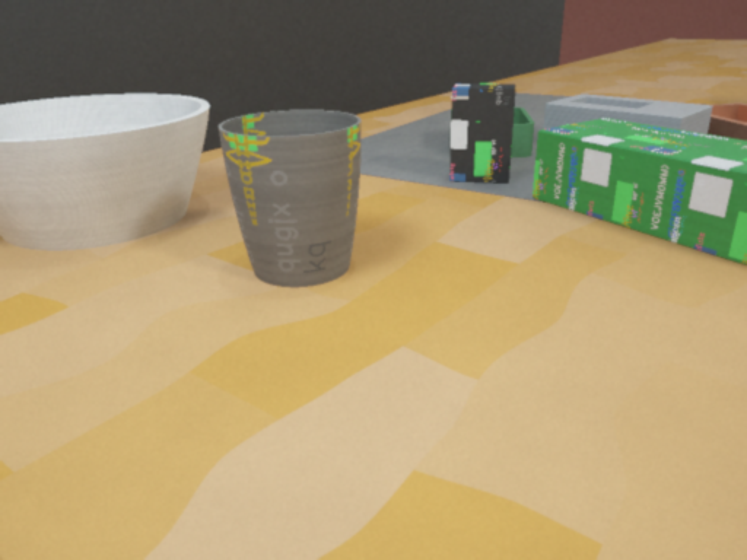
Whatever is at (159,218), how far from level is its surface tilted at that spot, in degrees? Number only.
68
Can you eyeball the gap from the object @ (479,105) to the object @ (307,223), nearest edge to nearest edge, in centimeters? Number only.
11.9
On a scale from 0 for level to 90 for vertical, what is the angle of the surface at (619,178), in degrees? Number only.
90
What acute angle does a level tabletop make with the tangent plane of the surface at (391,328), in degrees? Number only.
0
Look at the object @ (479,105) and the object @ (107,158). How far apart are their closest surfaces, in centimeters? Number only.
13.6
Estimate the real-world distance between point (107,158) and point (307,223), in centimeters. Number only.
10.1
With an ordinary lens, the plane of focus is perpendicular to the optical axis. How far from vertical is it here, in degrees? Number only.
25
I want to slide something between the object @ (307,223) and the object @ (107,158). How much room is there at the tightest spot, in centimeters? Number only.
4.5
